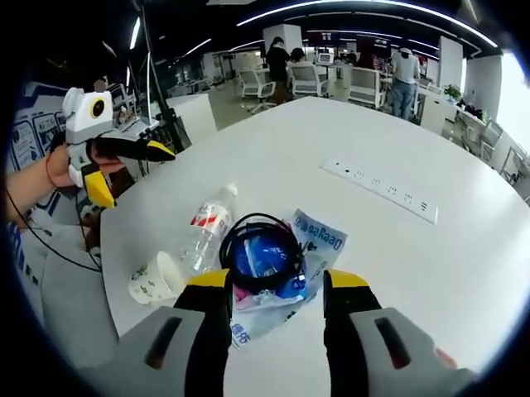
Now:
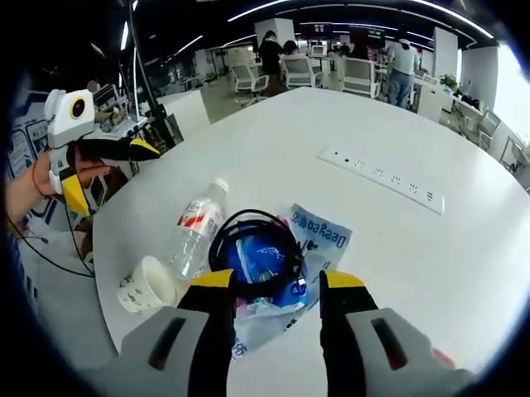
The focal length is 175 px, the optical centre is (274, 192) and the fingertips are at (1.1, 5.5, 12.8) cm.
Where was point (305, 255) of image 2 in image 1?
[305, 255]
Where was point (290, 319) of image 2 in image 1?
[290, 311]
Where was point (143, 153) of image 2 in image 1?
[160, 155]
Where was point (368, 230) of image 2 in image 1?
[365, 236]
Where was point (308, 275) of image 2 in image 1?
[307, 272]
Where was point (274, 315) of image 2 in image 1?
[276, 306]
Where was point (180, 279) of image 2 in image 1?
[190, 273]
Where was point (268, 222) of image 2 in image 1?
[273, 225]
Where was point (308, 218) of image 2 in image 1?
[309, 223]
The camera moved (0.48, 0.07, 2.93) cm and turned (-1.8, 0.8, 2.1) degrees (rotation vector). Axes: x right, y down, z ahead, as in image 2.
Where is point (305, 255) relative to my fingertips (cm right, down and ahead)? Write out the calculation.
Match in image 1: (305, 255)
Lens distortion: small
Without the rotation = (305, 255) rotated by (1.8, -0.8, -2.1) degrees = (304, 248)
Parallax in y = 248 - 255 = -7 px, too small to triangulate
Estimated depth ≈ 21.1 cm
Right of the camera ≈ 4.0 cm
Down from the camera ≈ 8.1 cm
Offset = (right, down, depth) - fingertips = (4.0, 8.1, 21.1) - (1.1, 5.5, 12.8) = (2.9, 2.6, 8.3) cm
If I closed now, would that point be between the fingertips? no
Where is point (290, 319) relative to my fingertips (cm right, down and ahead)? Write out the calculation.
Match in image 1: (290, 311)
Lens distortion: too large to triangulate
Estimated depth ≈ 15.2 cm
Right of the camera ≈ 1.7 cm
Down from the camera ≈ 13.8 cm
Offset = (right, down, depth) - fingertips = (1.7, 13.8, 15.2) - (1.1, 5.5, 12.8) = (0.6, 8.3, 2.4) cm
If I closed now, would that point be between the fingertips? no
